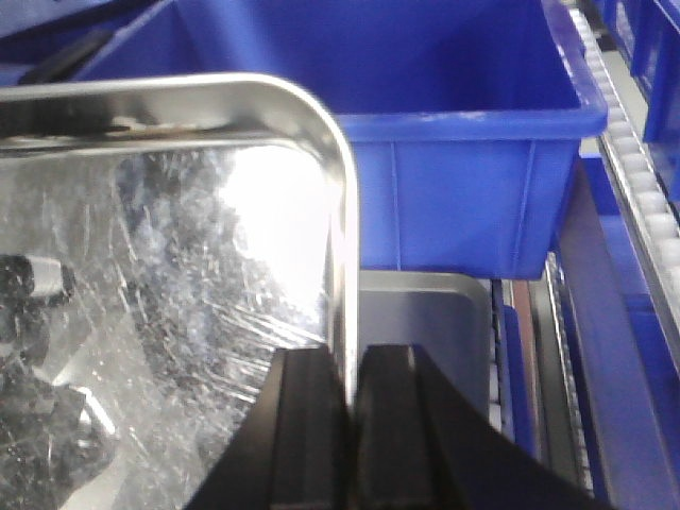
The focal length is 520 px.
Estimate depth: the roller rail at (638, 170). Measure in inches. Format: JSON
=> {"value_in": 22.0}
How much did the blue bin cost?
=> Can't tell from the photo.
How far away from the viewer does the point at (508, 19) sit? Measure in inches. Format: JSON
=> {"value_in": 24.2}
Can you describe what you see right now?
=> A shiny silver container with a rounded rim is close up on the left, dark gripper fingers are at the bottom, and behind them are a grey surface, a large blue bin and rails with rollers on the right.
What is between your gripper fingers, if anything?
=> The rim of the shiny silver container seems to be.
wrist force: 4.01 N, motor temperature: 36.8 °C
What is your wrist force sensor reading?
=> My wrist force sensor reads 4.01 N.
